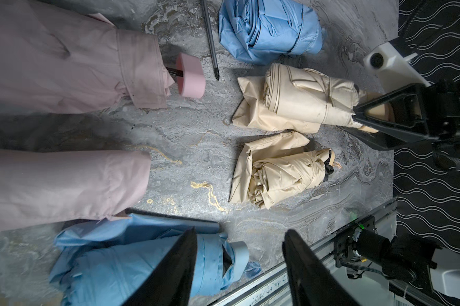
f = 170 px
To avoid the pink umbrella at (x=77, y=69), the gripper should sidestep right.
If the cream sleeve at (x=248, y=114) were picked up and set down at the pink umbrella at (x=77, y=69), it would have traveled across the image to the left.
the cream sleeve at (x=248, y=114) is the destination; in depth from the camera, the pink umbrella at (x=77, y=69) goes farther
